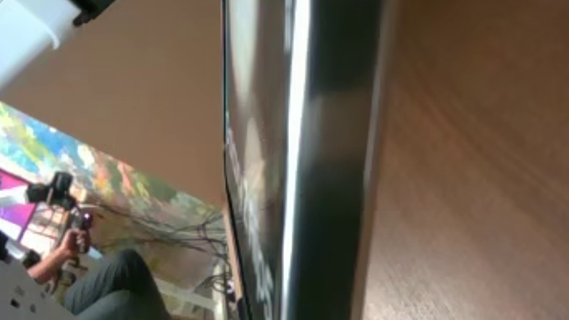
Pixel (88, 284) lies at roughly 6.2 feet from the camera.
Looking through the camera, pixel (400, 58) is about 2.3 feet away.
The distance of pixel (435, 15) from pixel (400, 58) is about 0.2 feet.
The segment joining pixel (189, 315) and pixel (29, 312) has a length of 7.5 feet.
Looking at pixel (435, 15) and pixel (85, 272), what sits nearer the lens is pixel (435, 15).
